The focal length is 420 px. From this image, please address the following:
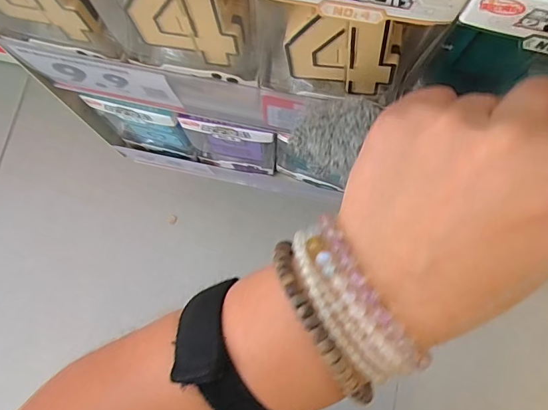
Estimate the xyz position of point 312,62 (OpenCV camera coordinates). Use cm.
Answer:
(1.9, -7.1, 21.2)

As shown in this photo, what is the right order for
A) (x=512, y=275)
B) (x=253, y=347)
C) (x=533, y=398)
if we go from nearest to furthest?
(x=512, y=275) → (x=253, y=347) → (x=533, y=398)

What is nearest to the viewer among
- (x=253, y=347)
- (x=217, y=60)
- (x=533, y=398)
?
(x=253, y=347)

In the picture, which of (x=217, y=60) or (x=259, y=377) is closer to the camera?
(x=259, y=377)

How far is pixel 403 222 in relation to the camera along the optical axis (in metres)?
0.137

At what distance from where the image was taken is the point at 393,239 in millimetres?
139

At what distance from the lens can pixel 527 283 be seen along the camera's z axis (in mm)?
128

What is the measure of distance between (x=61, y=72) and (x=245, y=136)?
134 millimetres

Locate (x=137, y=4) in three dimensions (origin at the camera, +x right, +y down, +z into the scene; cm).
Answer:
(-6.3, -9.2, 19.5)

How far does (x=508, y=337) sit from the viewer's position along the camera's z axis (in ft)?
1.834

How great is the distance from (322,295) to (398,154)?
54mm

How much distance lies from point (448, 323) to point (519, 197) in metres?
0.048

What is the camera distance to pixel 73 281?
0.659 meters

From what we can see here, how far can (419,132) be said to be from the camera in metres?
0.135

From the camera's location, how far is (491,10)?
150 mm

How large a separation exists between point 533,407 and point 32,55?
2.190 ft

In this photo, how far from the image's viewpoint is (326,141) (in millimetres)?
179

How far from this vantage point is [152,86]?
10.38 inches

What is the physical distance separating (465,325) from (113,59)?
0.219 meters

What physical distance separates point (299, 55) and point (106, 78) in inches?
5.10

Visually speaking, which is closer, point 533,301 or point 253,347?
point 253,347

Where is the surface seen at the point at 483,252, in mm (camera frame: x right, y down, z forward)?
(62, 14, 126)

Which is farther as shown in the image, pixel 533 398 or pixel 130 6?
pixel 533 398
